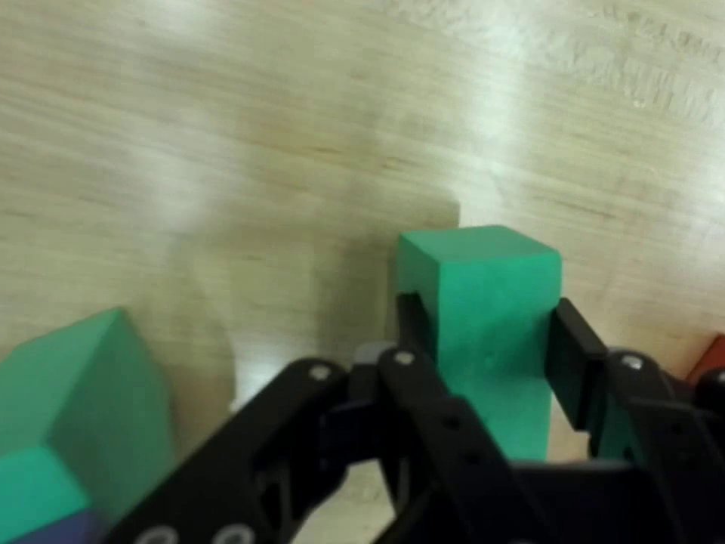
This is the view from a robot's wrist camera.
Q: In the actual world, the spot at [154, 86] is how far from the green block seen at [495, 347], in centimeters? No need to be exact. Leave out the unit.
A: 13
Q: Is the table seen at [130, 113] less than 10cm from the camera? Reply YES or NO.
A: NO.
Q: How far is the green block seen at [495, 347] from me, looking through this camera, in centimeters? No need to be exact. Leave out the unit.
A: 15
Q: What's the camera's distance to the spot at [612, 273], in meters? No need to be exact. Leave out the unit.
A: 0.22
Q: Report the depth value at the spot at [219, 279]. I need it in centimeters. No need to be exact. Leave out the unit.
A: 19
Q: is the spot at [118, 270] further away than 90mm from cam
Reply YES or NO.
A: YES.
